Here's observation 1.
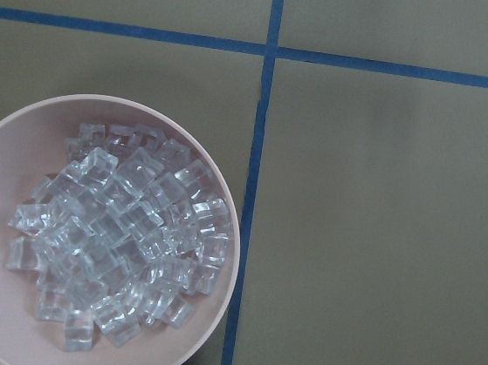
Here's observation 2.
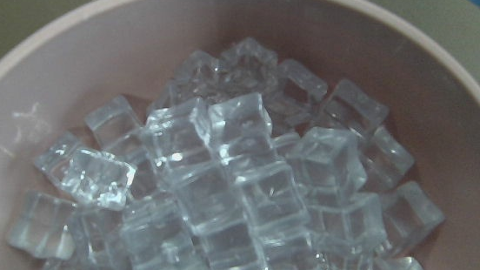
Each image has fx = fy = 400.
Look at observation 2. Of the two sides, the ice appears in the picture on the left.
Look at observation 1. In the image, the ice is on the left.
